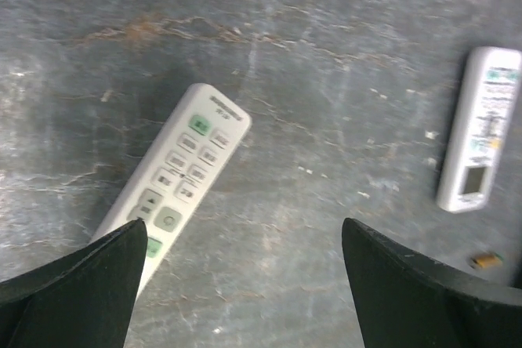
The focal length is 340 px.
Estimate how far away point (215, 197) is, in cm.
21.2
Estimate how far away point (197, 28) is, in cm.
17.8
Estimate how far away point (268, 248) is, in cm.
24.2
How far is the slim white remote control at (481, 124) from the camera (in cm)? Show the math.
Real span ~ 13.1 cm
Opposite edges: (462, 211), (499, 48)
Apparent span = sqrt((499 - 462)**2 + (211 - 48)**2) = 167 px
Distance from the camera = focal length * real span / apparent span = 340 * 13.1 / 167 = 26.7 cm
